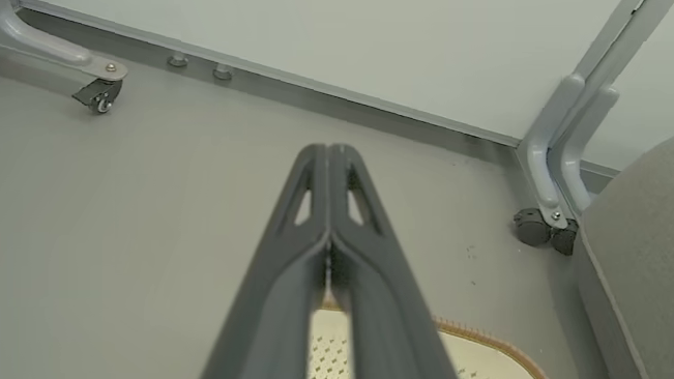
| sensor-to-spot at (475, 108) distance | 92 centimeters |
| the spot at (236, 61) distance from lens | 86 centimeters |
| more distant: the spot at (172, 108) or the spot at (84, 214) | The spot at (172, 108) |
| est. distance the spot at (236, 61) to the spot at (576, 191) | 64 centimeters |
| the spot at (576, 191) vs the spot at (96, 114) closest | The spot at (96, 114) |
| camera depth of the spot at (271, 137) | 86 centimeters |
